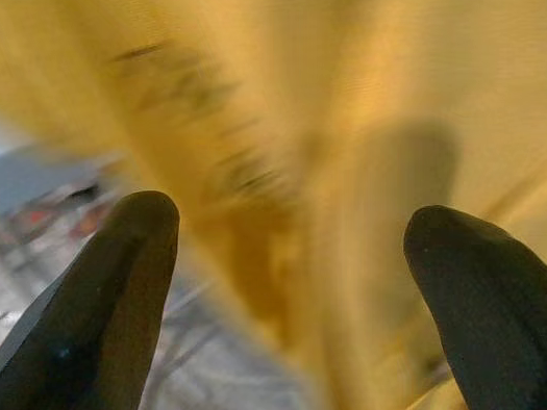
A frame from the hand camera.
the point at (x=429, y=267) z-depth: 91 mm
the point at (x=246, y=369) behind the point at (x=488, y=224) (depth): 864 mm
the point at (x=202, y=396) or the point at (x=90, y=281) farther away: The point at (x=202, y=396)
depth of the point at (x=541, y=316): 62 mm
